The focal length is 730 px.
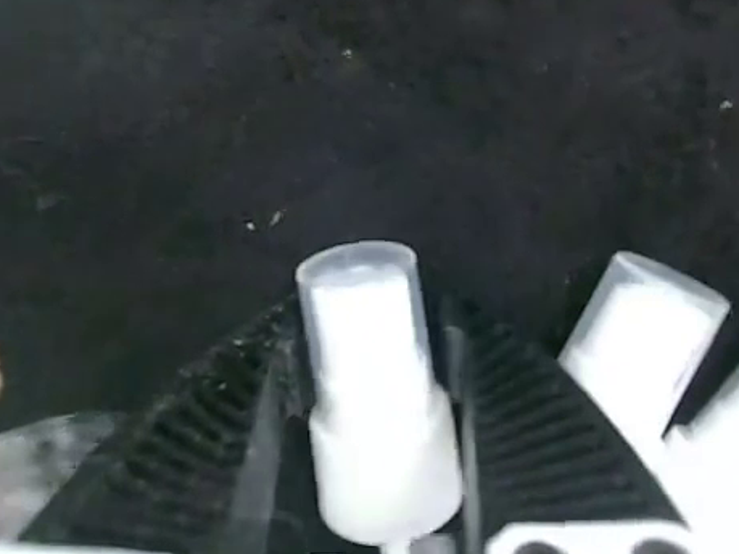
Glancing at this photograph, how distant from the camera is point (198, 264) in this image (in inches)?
4.87

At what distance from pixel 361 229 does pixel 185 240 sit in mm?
29

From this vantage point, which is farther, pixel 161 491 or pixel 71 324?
pixel 71 324

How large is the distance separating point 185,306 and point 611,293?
0.230 ft

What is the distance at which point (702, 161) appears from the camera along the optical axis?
0.118 metres

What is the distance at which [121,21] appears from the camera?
0.362ft

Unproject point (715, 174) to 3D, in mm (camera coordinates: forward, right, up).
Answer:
(119, 56, 17)

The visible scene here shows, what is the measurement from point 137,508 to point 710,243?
9.7 cm

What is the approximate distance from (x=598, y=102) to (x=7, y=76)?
0.304 ft

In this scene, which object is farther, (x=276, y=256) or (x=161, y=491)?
(x=276, y=256)

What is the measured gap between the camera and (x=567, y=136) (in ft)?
0.382

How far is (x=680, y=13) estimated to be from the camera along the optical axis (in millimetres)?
110

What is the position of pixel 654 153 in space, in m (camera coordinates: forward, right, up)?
(0.117, 0.046, 0.020)

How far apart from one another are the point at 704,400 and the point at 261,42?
0.320ft

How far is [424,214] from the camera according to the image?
12.1 centimetres

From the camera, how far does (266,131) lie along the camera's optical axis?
11.6 cm

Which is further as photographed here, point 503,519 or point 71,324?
point 71,324

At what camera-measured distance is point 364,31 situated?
0.364 feet

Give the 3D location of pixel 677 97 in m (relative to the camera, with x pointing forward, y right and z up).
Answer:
(0.114, 0.049, 0.028)

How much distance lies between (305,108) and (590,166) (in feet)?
0.155

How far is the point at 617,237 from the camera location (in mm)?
122
